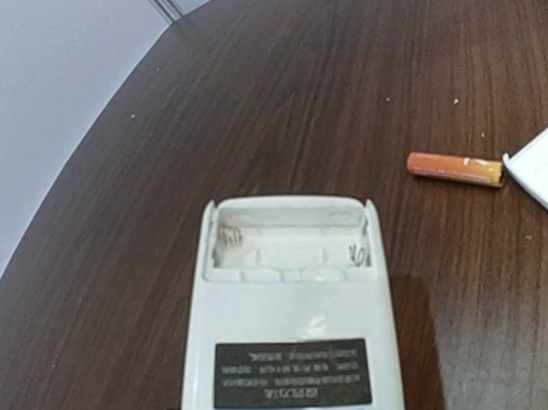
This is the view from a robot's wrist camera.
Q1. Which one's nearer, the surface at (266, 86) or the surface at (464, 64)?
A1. the surface at (464, 64)

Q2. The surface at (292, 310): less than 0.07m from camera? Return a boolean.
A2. false

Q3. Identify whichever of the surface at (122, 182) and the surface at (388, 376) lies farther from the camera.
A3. the surface at (122, 182)

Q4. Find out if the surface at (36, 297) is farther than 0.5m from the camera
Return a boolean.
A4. false

